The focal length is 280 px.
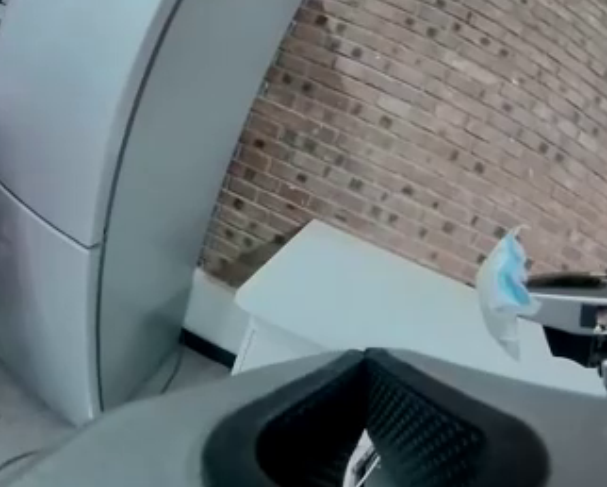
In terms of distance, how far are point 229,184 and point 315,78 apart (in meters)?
0.494

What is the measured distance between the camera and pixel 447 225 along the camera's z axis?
36.69 inches

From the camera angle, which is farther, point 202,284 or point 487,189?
point 202,284

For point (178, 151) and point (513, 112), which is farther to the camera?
point (513, 112)

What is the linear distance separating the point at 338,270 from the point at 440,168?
0.537 meters

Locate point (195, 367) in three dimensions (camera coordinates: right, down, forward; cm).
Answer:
(-46.6, 51.9, 117.7)

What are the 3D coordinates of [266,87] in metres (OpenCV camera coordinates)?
(-0.147, -0.543, 0.935)

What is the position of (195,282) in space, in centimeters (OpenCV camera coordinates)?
(-44.7, 16.1, 118.3)

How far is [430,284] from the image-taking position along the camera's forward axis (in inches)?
33.42

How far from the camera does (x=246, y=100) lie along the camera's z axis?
0.848 m

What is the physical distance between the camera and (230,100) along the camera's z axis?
76.0 centimetres

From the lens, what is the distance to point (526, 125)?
30.24 inches

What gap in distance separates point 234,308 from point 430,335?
2.732ft

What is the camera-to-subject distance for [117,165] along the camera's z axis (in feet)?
1.588

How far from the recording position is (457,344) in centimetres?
55.0

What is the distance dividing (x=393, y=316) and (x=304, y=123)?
27.65 inches

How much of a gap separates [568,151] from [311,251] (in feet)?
3.384

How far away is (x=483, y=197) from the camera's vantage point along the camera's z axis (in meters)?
0.876

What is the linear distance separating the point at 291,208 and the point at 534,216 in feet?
3.045

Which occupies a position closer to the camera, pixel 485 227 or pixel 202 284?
pixel 485 227

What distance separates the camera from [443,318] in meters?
0.653
